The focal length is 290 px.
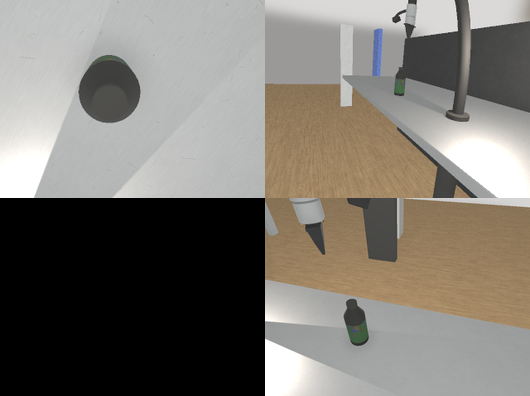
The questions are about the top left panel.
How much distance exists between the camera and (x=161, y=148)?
1.435 ft

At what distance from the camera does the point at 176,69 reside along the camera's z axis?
41.7 cm

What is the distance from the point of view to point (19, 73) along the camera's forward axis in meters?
0.400

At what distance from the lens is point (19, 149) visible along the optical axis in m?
0.419
